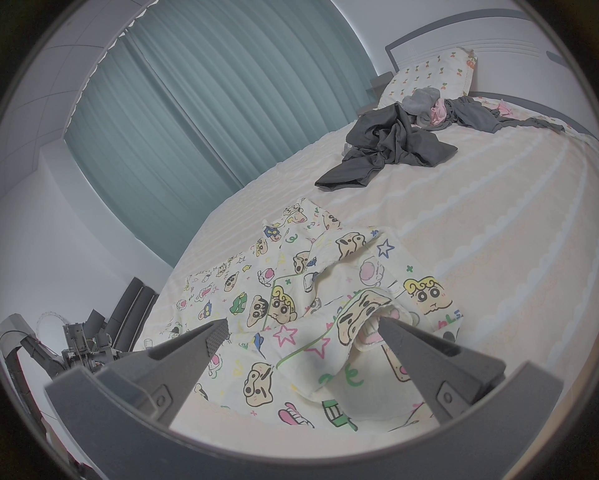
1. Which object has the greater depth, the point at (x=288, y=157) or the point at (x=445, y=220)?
The point at (x=288, y=157)
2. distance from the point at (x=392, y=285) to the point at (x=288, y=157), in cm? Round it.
~148 cm
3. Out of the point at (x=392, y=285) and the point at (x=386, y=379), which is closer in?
The point at (x=386, y=379)
